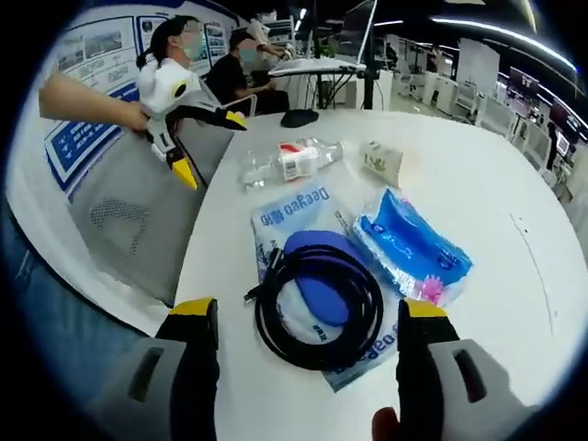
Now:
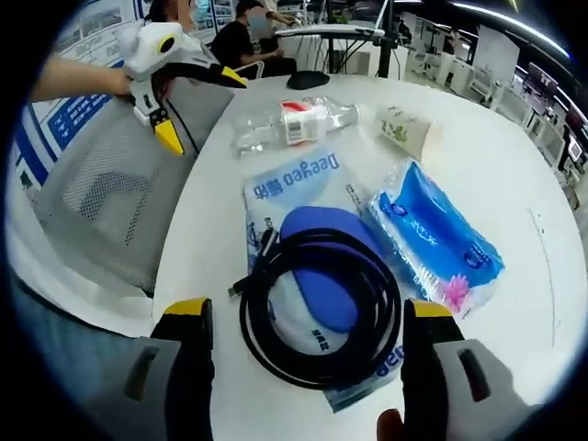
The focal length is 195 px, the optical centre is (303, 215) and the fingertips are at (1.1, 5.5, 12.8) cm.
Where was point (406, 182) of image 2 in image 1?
[382, 205]
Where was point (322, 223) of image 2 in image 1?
[317, 241]
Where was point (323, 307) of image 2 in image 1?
[321, 307]
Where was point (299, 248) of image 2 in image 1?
[300, 261]
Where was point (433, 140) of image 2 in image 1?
[408, 167]
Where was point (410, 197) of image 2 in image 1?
[387, 217]
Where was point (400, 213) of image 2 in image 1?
[379, 231]
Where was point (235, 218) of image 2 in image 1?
[245, 241]
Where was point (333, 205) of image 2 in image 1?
[324, 228]
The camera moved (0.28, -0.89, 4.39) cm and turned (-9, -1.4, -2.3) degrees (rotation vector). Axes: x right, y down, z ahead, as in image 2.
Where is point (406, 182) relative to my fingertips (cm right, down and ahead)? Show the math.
Same point in image 1: (382, 205)
Lens distortion: too large to triangulate
Depth by eye ~ 15.2 cm
Right of the camera ~ 9.1 cm
Down from the camera ~ -2.9 cm
Offset = (right, down, depth) - fingertips = (9.1, -2.9, 15.2) - (1.1, 5.5, 12.8) = (8.0, -8.4, 2.4) cm
Between the fingers? no
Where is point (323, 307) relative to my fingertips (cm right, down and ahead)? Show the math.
Same point in image 1: (321, 307)
Lens distortion: small
Corrected for the turn = (321, 307) rotated by (9, 1.4, 2.3) degrees = (322, 273)
Disparity in y = 273 - 307 = -34 px
Pixels from centre = 273 - 215 = 58 px
Depth = (focal length * move down - pixels from centre * move ahead) / disparity = (195 * (-0.89) - 58 * 4.39) / (-34) = (-173.55 - 254.62) / (-34) = -428.17 / (-34) = 12.6 cm
Right of the camera ~ 1.5 cm
Down from the camera ~ 6.5 cm
Offset = (right, down, depth) - fingertips = (1.5, 6.5, 12.6) - (1.1, 5.5, 12.8) = (0.4, 1.0, -0.2) cm
Between the fingers? yes
